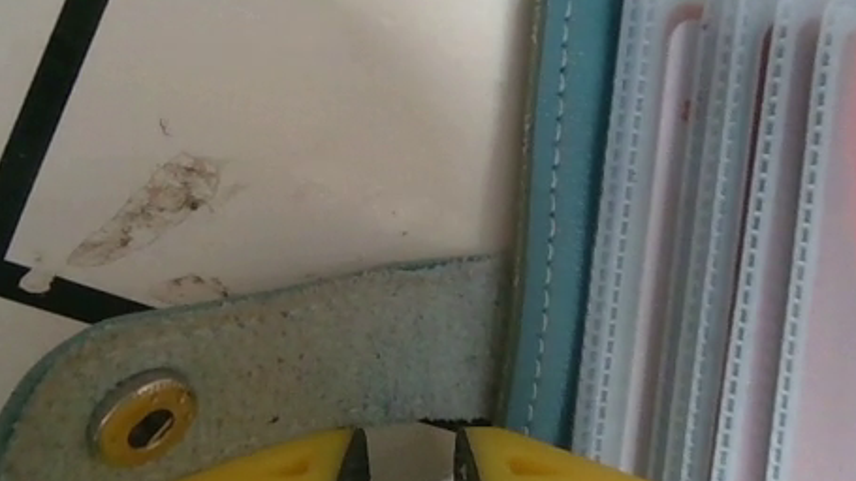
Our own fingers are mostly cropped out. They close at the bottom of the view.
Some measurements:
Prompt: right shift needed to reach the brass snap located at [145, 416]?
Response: no

